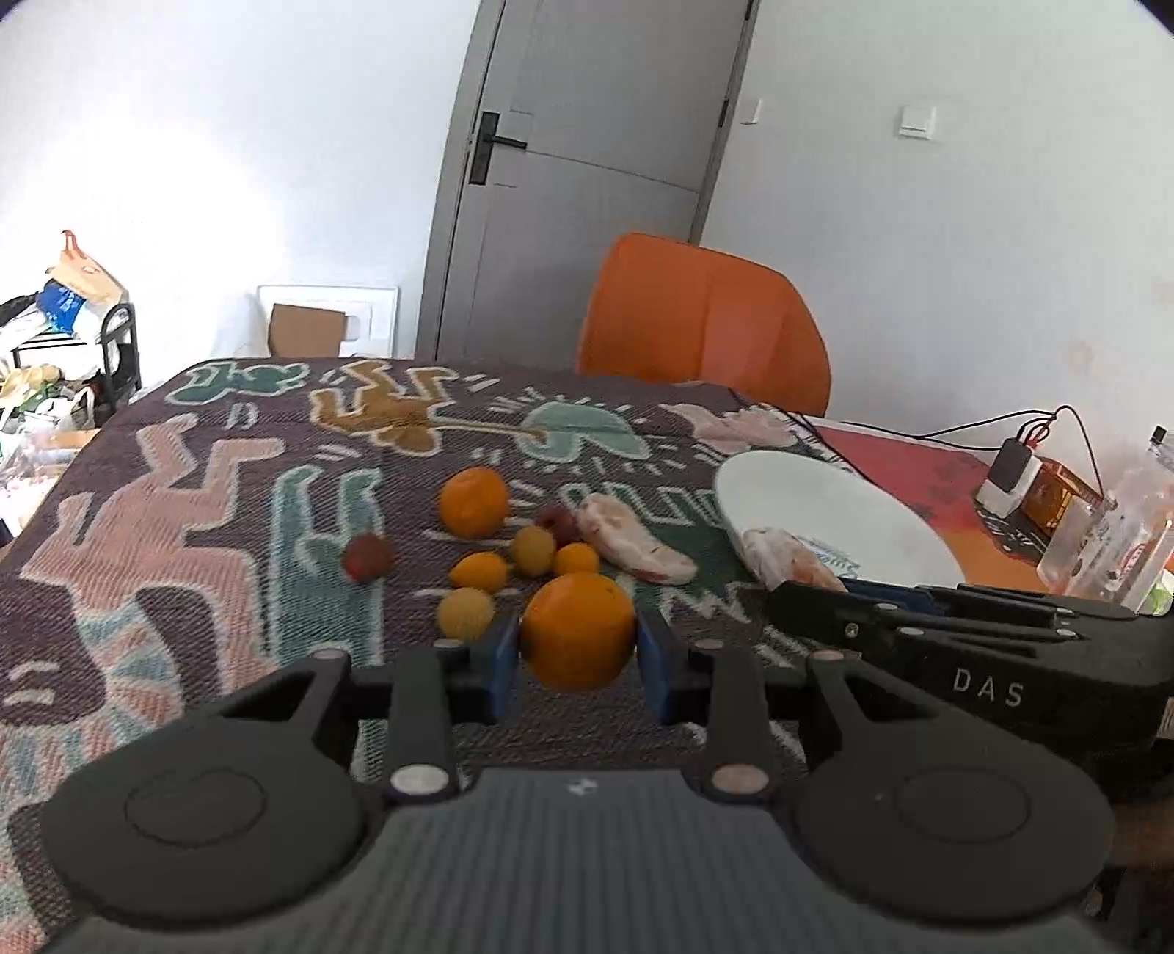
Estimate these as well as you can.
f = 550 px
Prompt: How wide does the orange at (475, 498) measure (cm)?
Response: Roughly 4.0 centimeters.

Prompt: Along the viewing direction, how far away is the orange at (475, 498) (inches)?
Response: Roughly 11.8 inches.

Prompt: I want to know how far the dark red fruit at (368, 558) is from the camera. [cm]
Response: Roughly 25.5 centimeters.

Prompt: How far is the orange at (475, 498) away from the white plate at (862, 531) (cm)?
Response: Roughly 30.6 centimeters.

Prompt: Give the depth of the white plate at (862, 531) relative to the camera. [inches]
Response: Roughly 15.9 inches.

